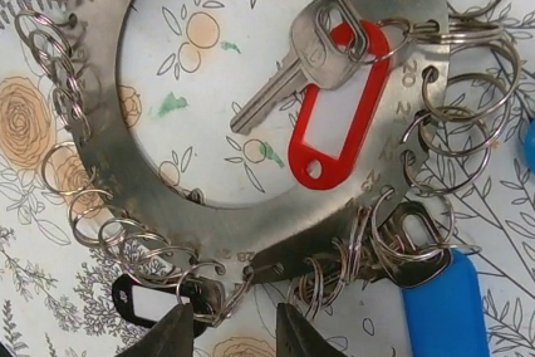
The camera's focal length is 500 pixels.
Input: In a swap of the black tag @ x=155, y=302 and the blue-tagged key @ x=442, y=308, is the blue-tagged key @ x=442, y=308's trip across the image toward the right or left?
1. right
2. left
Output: 2
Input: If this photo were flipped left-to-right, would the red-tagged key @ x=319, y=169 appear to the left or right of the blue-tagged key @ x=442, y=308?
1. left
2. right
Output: 2
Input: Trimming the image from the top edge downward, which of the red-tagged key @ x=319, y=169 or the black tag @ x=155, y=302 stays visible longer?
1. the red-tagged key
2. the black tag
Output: 2
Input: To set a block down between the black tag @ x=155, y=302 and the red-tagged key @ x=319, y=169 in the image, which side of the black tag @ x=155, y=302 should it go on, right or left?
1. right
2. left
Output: 1
